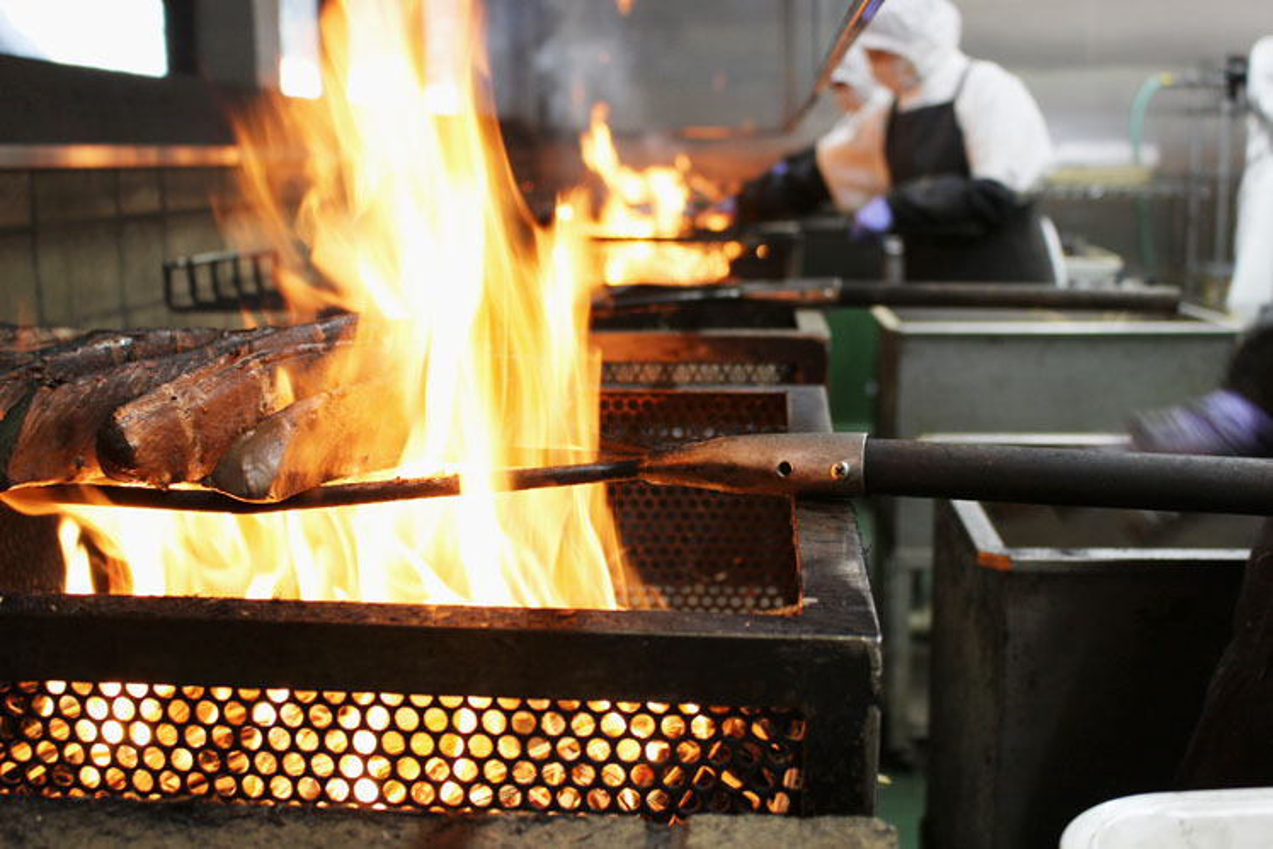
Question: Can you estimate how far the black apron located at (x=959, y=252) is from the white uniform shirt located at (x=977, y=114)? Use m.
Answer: 0.28

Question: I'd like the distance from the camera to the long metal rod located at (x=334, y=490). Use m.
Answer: 1.37

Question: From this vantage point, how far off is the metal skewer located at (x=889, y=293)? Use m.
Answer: 2.19

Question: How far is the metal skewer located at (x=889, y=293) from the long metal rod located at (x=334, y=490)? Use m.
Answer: 1.05

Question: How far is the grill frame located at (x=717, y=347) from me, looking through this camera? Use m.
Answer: 1.91

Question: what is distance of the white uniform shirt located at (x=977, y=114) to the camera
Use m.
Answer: 3.13

